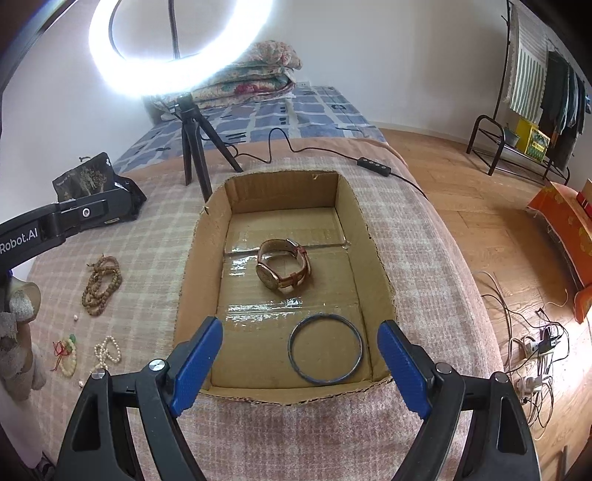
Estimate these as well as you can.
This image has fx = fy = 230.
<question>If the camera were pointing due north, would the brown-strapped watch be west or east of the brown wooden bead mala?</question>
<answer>East</answer>
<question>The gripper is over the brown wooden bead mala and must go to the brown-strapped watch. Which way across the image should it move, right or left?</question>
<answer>Right</answer>
